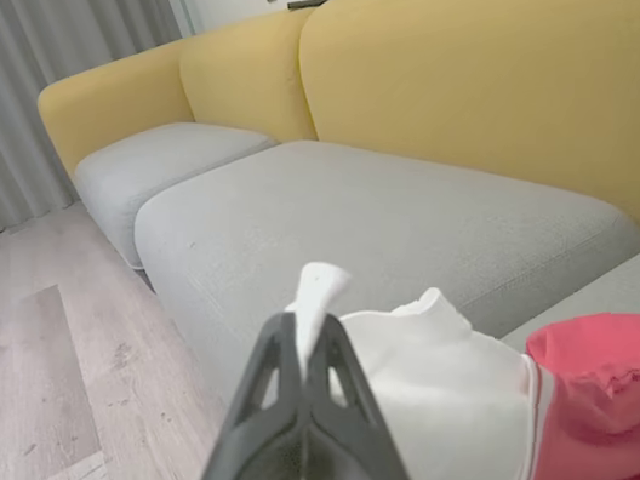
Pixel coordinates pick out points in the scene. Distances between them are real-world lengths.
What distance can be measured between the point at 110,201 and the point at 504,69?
1267 millimetres

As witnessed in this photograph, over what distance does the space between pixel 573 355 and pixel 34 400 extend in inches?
56.19

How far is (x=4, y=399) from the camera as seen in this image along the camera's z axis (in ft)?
4.86

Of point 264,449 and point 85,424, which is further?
point 85,424

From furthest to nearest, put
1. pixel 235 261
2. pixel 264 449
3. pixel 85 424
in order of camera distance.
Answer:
pixel 85 424
pixel 235 261
pixel 264 449

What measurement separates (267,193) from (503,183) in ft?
1.52

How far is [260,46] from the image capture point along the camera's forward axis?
6.017 ft

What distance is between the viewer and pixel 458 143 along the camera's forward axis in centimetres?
118.3

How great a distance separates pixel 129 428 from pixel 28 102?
2586 mm

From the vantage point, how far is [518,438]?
157mm

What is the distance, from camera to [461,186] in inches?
38.30

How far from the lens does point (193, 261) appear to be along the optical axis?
1.05 m

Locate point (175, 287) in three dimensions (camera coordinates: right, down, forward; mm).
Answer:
(-279, 92, 1127)

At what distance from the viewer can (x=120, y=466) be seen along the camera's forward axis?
110.9 centimetres

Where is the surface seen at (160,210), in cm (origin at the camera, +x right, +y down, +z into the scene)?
(-37.4, -6.9, 138.6)

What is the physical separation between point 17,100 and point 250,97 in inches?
72.62

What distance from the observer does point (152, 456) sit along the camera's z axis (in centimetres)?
111.0

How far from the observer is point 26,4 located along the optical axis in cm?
311.4

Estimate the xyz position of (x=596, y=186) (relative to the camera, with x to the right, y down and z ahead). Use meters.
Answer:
(0.422, -0.081, 0.921)

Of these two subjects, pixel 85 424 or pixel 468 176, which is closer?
pixel 468 176

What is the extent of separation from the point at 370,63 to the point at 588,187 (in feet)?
2.00

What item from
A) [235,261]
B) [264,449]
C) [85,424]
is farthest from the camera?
[85,424]
